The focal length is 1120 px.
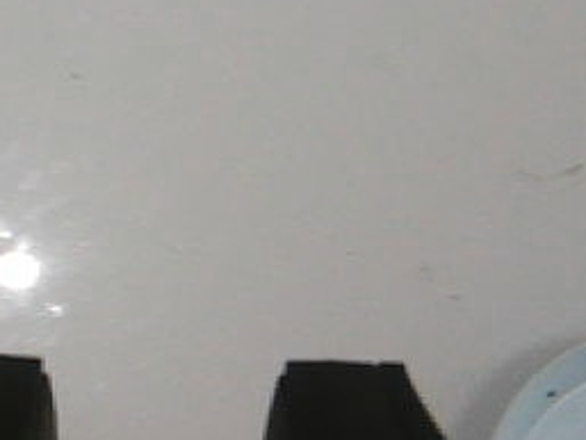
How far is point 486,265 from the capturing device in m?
0.551

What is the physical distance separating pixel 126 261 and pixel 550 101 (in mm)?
231

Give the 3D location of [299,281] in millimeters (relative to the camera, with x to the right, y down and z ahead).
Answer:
(3, 30, 548)

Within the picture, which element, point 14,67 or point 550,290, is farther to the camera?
point 14,67

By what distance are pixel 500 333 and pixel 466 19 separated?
17.7 cm

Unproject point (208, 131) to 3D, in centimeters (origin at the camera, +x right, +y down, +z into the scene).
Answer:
(-4.4, -4.7, 58.4)

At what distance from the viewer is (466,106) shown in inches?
23.19

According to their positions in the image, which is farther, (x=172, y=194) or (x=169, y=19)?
(x=169, y=19)

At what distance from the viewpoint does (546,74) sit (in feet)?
1.957

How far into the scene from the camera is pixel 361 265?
551 millimetres

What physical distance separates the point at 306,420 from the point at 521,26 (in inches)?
20.95

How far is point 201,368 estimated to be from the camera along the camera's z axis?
1.737ft

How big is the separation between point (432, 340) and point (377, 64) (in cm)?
15.4

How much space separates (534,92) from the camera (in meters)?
0.592

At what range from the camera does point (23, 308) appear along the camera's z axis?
1.775 ft

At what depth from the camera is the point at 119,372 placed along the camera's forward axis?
0.527 metres

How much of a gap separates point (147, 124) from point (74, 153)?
42mm

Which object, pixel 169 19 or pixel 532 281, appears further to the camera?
pixel 169 19

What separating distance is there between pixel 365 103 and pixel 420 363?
142mm

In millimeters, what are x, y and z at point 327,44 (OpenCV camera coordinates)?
(18, -95, 606)

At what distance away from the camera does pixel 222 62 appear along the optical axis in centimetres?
60.2

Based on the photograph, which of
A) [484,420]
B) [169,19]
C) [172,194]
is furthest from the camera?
[169,19]

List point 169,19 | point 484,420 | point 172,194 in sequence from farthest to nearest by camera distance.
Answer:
point 169,19, point 172,194, point 484,420
